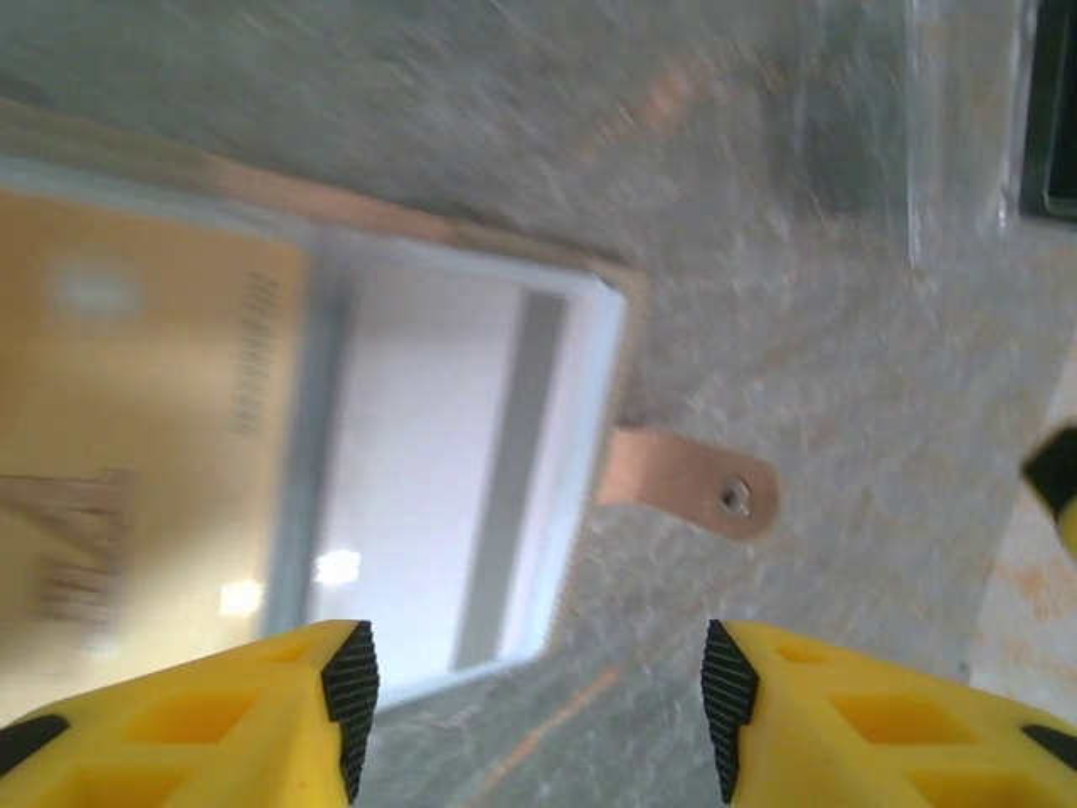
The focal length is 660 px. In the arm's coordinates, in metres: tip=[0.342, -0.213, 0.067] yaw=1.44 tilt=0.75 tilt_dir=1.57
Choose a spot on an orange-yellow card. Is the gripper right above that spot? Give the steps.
Orange-yellow card: pixel (135, 388)
Spot straight below the gripper: (377, 529)
Error right in the image: about -0.034 m
Error up in the image: about 0.037 m
Image right, in the arm's axes = (cos(yaw), sin(yaw)) = (cos(1.44), sin(1.44)) = (0.130, 0.991)
Image up, in the arm's axes = (-sin(yaw), cos(yaw)) = (-0.991, 0.130)
Move = error right * image right + error up * image up = -0.034 * (0.130, 0.991) + 0.037 * (-0.991, 0.130) = (-0.041, -0.029) m
New position = tip + move = (0.342, -0.213) + (-0.041, -0.029) = (0.301, -0.242) m
Length of the move = sqrt((-0.041)^2 + (-0.029)^2) = 0.050 m
Lined up (within 0.02 m)? 0.050 >= 0.02, so no
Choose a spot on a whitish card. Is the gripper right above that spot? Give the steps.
Whitish card: pixel (428, 455)
Spot straight below the gripper: (377, 529)
Error right in the image: about 0.012 m
Error up in the image: about 0.012 m
Image right, in the arm's axes = (cos(yaw), sin(yaw)) = (cos(1.44), sin(1.44)) = (0.130, 0.991)
Image up, in the arm's axes = (-sin(yaw), cos(yaw)) = (-0.991, 0.130)
Move = error right * image right + error up * image up = 0.012 * (0.130, 0.991) + 0.012 * (-0.991, 0.130) = (-0.010, 0.013) m
New position = tip + move = (0.342, -0.213) + (-0.010, 0.013) = (0.332, -0.200) m
Length of the move = sqrt((-0.010)^2 + 0.013^2) = 0.016 m
Lined up (within 0.02 m)? 0.016 < 0.02, so yes
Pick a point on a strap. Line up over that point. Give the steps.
Strap: pixel (690, 483)
Spot straight below the gripper: (377, 529)
Error right in the image: about 0.085 m
Error up in the image: about -0.017 m (as if seen from straight overhead; perspective puts the point's pixel above the landing spot)
Image right, in the arm's axes = (cos(yaw), sin(yaw)) = (cos(1.44), sin(1.44)) = (0.130, 0.991)
Image up, in the arm's axes = (-sin(yaw), cos(yaw)) = (-0.991, 0.130)
Move = error right * image right + error up * image up = 0.085 * (0.130, 0.991) + (-0.017) * (-0.991, 0.130) = (0.028, 0.082) m
New position = tip + move = (0.342, -0.213) + (0.028, 0.082) = (0.370, -0.131) m
Length of the move = sqrt(0.028^2 + 0.082^2) = 0.087 m
Already lined up (within 0.02 m)? 0.087 >= 0.02, so no
